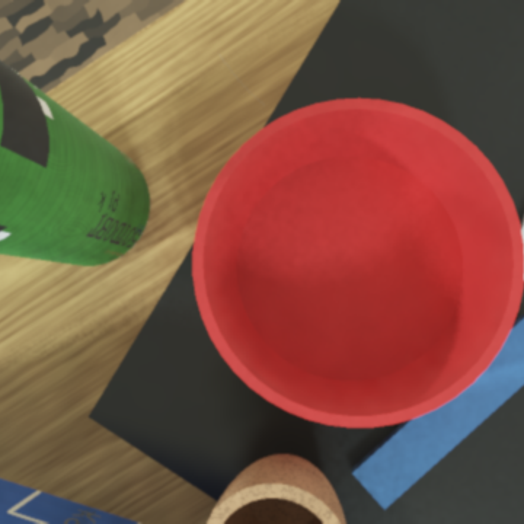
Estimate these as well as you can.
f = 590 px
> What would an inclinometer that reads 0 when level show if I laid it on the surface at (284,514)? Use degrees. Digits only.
0
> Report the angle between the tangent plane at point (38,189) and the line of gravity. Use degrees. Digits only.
0
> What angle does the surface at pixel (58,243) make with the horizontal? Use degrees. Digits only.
90
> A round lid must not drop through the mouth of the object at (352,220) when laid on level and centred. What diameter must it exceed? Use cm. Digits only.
10.5
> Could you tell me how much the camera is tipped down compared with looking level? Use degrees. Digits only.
84
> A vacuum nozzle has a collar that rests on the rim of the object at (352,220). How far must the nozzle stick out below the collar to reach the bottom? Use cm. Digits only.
4.5
